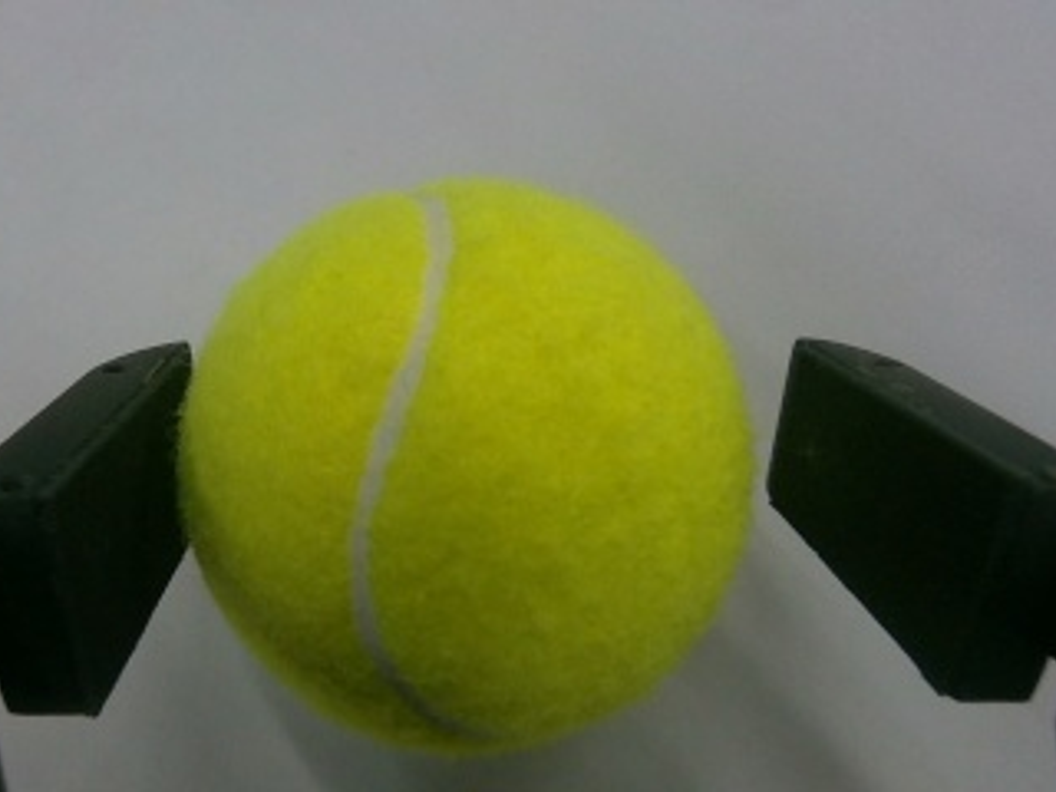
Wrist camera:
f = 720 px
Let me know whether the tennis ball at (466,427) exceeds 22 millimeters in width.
yes
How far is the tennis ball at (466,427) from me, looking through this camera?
The tennis ball at (466,427) has a depth from the camera of 6.1 centimeters.
